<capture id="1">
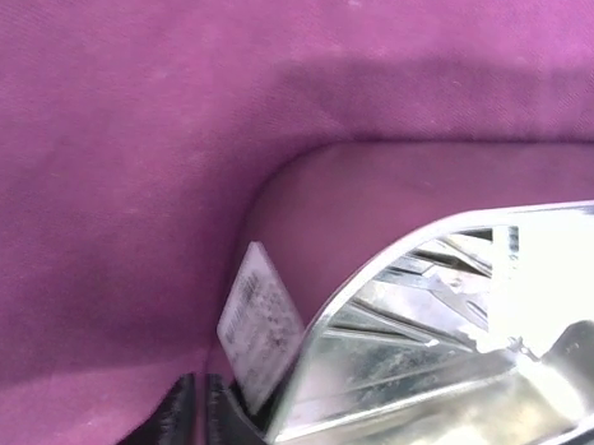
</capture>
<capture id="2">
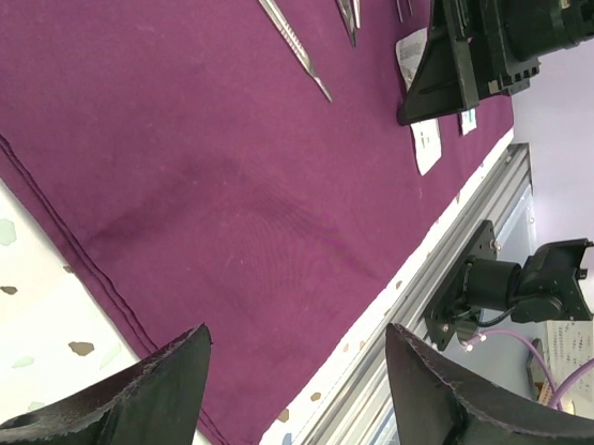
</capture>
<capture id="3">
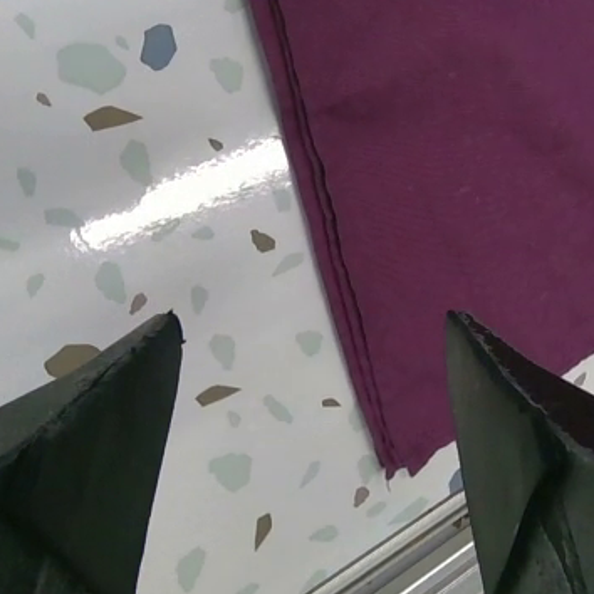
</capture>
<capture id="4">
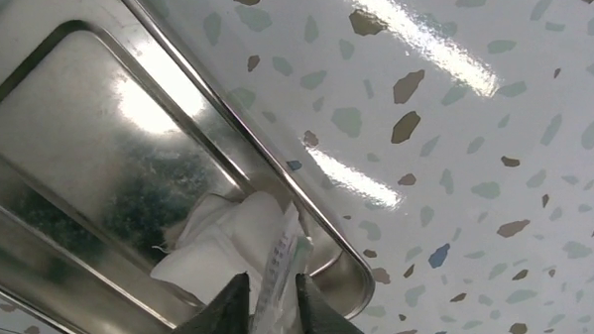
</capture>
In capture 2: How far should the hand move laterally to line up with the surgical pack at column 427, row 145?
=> Right by 4.8 in
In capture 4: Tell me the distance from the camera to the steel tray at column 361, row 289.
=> ~8.8 in
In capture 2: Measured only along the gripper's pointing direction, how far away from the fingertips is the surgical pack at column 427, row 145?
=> ~11.8 in
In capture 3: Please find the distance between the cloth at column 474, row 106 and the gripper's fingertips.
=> ~6.7 in
